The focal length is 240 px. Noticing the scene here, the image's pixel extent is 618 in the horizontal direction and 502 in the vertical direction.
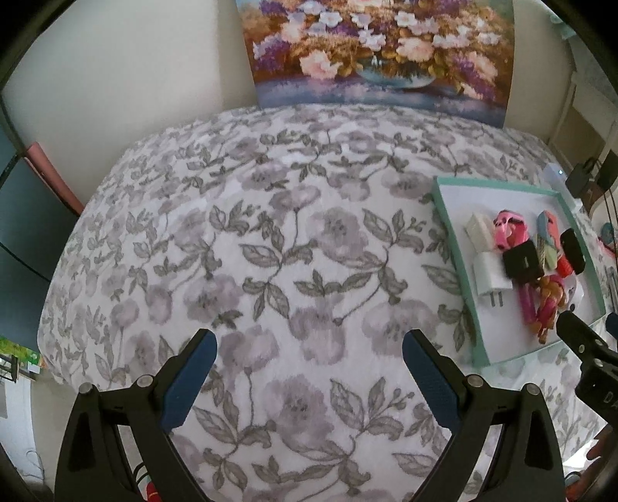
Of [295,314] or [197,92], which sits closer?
[295,314]

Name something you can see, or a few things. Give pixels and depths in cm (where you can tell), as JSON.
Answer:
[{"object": "teal-rimmed white tray", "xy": [460, 270], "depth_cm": 21.5}, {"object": "black box", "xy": [522, 263]}, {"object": "white plug", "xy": [491, 276], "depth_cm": 18.9}]

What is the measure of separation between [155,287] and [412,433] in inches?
13.56

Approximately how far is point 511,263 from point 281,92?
52.7 cm

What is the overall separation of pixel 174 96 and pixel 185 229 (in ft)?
1.67

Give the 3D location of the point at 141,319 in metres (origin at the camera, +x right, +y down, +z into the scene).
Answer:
(-0.220, 0.072, 0.252)

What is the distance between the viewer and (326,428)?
0.18 meters

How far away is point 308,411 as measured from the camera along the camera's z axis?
0.19 metres

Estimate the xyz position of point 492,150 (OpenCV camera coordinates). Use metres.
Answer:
(0.355, -0.221, 0.314)

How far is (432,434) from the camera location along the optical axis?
0.16m

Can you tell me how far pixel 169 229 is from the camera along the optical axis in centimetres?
31.7

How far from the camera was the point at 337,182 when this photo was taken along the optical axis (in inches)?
12.18

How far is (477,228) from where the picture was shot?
221 millimetres

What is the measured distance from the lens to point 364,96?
40.3cm

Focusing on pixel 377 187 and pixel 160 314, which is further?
pixel 377 187

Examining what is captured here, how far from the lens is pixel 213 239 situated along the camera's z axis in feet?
0.96

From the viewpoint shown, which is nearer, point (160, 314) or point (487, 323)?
point (487, 323)

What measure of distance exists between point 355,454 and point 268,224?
27.5 cm
